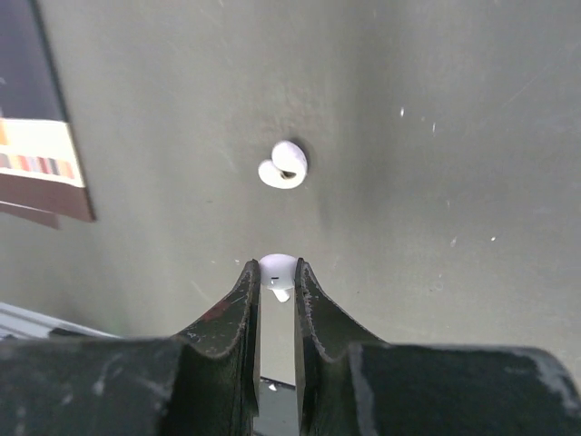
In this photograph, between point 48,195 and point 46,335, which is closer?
point 48,195

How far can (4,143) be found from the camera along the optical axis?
313 millimetres

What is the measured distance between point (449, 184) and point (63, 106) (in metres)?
0.27

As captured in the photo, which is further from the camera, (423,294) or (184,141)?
(184,141)

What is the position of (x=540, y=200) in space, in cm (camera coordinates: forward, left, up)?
(15.2, -10.8, 0.9)

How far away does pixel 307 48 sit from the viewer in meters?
0.17

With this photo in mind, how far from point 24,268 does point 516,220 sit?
46.2 cm

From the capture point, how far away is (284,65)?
0.587ft

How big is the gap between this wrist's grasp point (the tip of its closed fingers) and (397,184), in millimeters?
74

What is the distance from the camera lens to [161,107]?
0.22 m

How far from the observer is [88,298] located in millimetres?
352

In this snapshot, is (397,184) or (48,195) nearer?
(397,184)

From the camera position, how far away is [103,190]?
10.98 inches

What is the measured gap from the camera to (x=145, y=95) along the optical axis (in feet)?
0.74

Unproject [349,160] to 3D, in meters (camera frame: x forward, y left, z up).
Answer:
(0.183, -0.030, 0.031)

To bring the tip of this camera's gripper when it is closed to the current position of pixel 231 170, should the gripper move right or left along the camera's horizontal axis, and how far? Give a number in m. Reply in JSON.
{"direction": "left", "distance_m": 0.032}

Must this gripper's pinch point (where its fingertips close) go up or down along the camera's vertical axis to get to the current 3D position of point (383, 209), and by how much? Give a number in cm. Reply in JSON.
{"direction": "up", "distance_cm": 2.6}

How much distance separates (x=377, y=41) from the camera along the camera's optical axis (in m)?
0.16

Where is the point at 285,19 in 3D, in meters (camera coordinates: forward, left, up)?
(0.170, 0.002, 0.097)

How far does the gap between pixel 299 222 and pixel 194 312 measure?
13.3 centimetres

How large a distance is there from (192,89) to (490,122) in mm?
159

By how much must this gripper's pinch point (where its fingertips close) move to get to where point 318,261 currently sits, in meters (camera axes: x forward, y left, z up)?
(0.065, -0.020, -0.004)

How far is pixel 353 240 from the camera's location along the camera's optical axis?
7.82 inches

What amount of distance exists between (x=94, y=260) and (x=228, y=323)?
0.29m

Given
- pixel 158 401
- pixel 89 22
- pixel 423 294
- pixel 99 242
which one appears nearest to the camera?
pixel 158 401

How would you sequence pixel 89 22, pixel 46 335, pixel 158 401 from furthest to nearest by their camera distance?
1. pixel 46 335
2. pixel 89 22
3. pixel 158 401

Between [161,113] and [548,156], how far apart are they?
20.9 cm
